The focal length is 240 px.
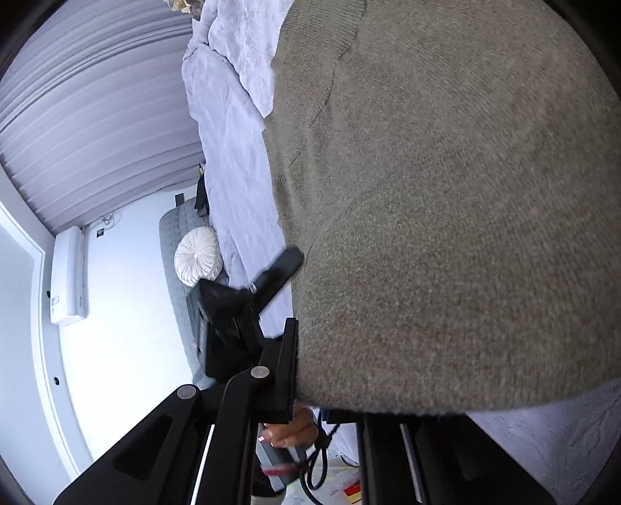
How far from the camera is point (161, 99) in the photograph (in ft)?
3.661

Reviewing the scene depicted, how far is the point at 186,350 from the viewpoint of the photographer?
4.130ft

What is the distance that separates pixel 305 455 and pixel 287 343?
0.150 meters

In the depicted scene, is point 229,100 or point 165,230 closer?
point 229,100

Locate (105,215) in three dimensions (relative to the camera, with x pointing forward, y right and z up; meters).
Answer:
(1.700, -1.952, 0.496)

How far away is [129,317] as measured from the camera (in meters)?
1.394

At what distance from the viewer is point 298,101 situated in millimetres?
149

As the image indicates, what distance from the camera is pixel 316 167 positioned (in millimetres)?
155

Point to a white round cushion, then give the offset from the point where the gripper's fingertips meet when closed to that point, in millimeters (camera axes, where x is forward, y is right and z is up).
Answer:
(198, 256), offset (1168, -623, 89)

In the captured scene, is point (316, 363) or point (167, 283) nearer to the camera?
point (316, 363)

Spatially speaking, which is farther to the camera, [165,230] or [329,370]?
[165,230]

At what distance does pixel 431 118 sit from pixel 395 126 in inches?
0.72

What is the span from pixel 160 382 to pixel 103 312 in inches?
29.68

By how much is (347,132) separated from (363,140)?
0.015 m

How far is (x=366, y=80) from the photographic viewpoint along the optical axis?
90 mm

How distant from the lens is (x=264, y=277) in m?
0.143

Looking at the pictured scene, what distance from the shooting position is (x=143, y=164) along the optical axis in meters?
1.526

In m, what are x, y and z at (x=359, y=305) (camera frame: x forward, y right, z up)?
(0.079, 0.018, -0.013)

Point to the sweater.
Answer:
(446, 213)
